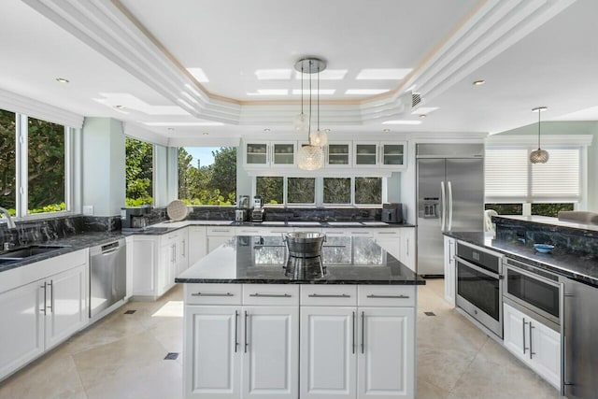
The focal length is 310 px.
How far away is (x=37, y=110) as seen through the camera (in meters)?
3.37

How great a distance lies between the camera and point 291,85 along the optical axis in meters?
3.55

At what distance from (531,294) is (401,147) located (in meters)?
3.26

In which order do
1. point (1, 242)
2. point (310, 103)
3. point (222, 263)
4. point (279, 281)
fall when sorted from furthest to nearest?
point (310, 103)
point (1, 242)
point (222, 263)
point (279, 281)

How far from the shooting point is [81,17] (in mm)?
1889

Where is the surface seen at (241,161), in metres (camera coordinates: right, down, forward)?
(-1.02, -0.68, 5.57)

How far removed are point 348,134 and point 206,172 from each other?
2640 millimetres

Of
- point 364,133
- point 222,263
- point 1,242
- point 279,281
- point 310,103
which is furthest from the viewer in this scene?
point 364,133

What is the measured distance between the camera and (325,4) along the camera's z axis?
2.03 meters

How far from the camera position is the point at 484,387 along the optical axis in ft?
7.54

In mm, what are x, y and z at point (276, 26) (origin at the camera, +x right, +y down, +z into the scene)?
(-168, -1266, 2301)

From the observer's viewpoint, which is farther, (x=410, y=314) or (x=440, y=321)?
(x=440, y=321)

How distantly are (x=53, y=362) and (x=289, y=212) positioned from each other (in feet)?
12.3

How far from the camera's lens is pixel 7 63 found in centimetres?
235

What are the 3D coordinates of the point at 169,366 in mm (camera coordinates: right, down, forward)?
(-1045, 1351, 2537)

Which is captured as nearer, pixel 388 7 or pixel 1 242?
pixel 388 7

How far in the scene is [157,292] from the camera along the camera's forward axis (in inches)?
159

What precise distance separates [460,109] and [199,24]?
296cm

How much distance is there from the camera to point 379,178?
586cm

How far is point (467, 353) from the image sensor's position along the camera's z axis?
2760 millimetres

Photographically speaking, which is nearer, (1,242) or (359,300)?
(359,300)

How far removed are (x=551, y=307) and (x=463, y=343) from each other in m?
0.98

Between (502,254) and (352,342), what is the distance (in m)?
1.69
